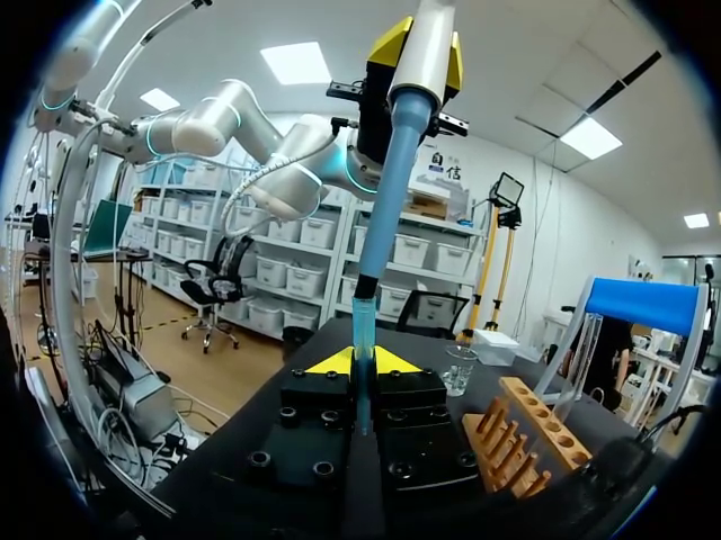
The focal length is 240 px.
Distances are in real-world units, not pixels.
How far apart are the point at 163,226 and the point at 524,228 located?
4.673 meters

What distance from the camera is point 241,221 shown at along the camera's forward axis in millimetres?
1964

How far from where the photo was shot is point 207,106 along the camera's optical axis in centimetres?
32.1

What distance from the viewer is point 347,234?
6.275 feet

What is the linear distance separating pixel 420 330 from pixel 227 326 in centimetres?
185.0

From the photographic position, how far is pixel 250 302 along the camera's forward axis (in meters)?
2.042

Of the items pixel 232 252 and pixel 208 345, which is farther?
pixel 232 252

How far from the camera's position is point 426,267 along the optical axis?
6.580 feet

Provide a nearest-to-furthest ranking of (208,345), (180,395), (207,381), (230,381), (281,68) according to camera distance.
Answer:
(180,395)
(207,381)
(230,381)
(208,345)
(281,68)

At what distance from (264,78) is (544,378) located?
120.41 inches

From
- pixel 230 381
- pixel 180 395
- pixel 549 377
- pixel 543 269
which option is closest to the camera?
pixel 549 377

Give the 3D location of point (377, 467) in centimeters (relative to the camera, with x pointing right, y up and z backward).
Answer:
(1.4, -21.7, -18.3)

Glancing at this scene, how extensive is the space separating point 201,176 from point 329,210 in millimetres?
1587

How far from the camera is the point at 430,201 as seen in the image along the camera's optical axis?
6.906ft

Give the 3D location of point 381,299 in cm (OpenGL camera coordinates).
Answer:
(12.8, -28.8, -186.9)

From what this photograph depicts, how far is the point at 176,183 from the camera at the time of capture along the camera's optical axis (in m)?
2.327

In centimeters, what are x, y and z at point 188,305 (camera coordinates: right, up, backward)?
(-210.6, -50.2, -223.5)

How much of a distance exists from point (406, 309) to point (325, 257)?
115.0 centimetres

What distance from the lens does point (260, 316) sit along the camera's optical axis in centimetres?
194.8

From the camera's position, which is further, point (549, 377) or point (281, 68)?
point (281, 68)

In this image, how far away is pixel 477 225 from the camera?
7.473 ft

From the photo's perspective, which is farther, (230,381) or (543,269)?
(543,269)

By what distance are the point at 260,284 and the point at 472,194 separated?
2.308 meters
